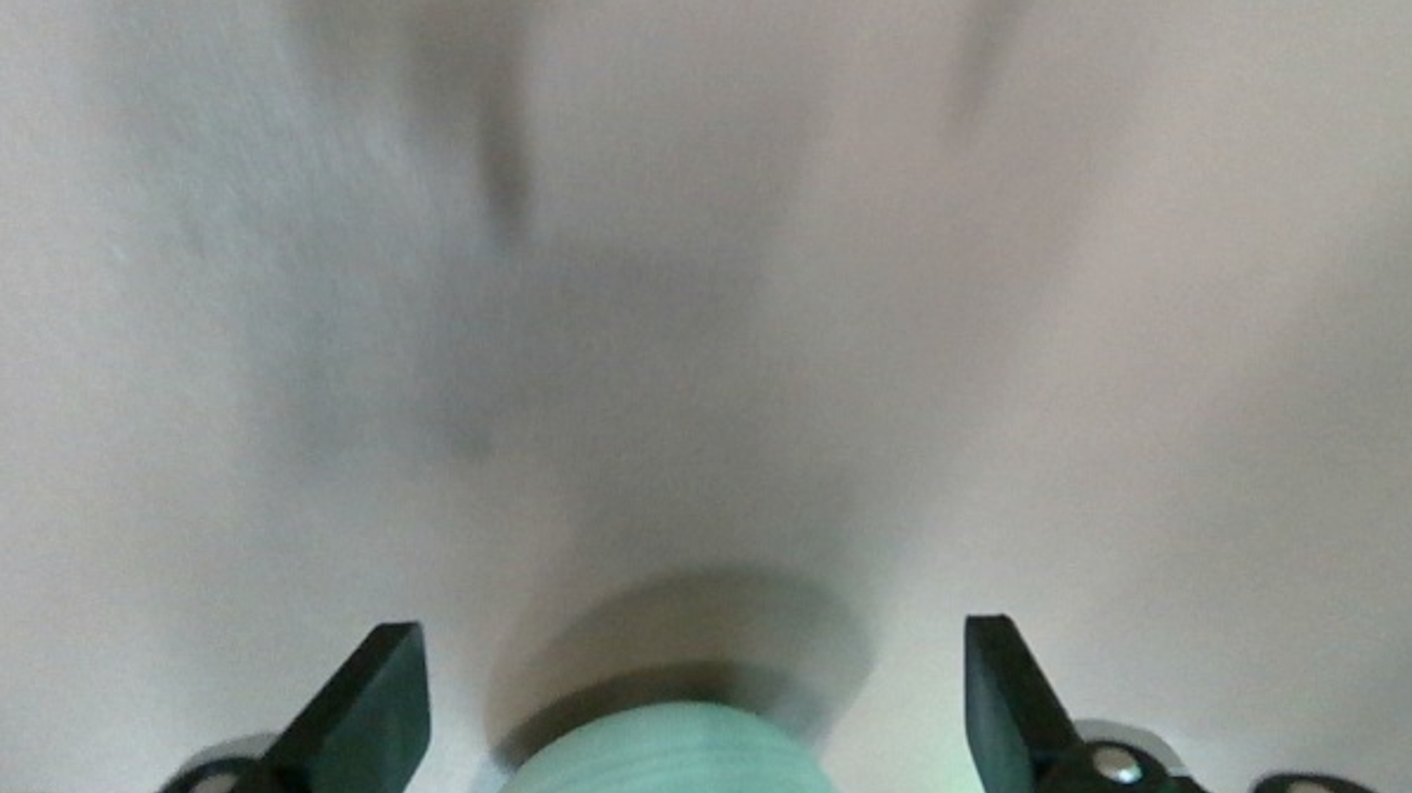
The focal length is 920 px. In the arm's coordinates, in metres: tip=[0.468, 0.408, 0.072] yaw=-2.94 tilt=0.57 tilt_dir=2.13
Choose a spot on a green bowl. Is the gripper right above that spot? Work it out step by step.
Green bowl: pixel (664, 784)
Where the gripper would land: (644, 363)
Offset right in the image ≈ -0.011 m, after correcting for the viewing angle (in raw pixels, the point is right of the landing spot)
Offset up in the image ≈ -0.127 m
Image right, in the arm's axes = (cos(yaw), sin(yaw)) = (cos(-2.94), sin(-2.94)) = (-0.980, -0.200)
Image up, in the arm's axes = (-sin(yaw), cos(yaw)) = (0.200, -0.980)
Move = offset right × image right + offset up × image up = -0.011 × (-0.980, -0.200) + (-0.127) × (0.200, -0.980) = (-0.015, 0.127) m
Target = tip + move = (0.468, 0.408) + (-0.015, 0.127) = (0.453, 0.535) m
Length of the move = √((-0.015)² + 0.127²) = 0.128 m
Lined up (within 0.02 m)? 0.128 ≥ 0.02, so no
